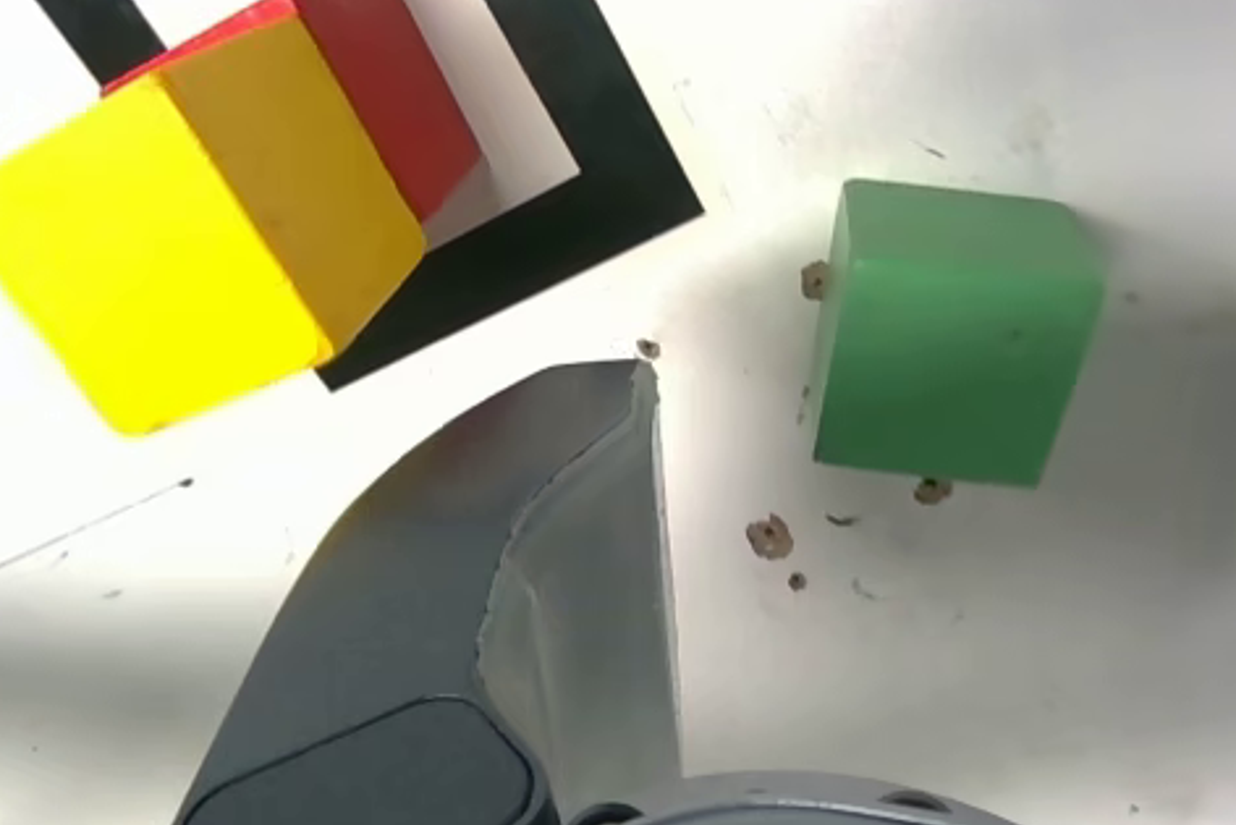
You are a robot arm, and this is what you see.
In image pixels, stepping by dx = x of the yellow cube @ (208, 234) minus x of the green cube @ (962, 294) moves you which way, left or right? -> Left.
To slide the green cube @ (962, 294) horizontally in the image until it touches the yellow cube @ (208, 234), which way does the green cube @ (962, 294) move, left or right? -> Left.
